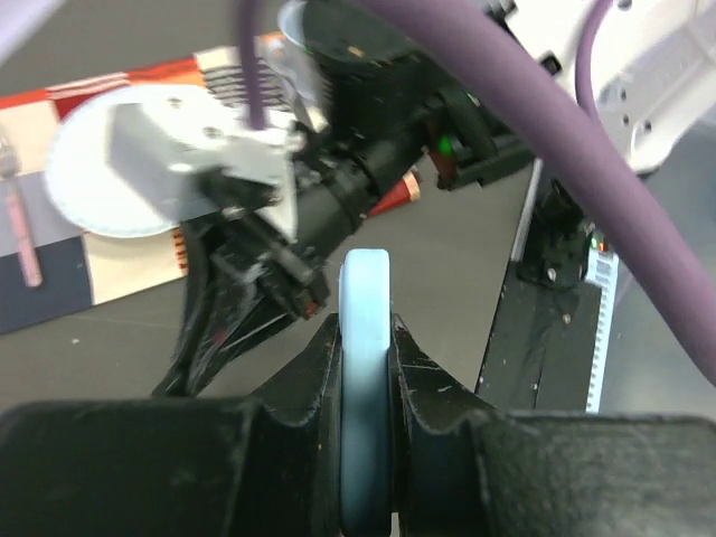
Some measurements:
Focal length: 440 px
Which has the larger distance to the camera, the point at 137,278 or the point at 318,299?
the point at 137,278

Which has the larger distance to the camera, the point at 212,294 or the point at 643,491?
the point at 212,294

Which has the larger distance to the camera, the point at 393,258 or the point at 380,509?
the point at 393,258

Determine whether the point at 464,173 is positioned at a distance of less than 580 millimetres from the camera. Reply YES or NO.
YES

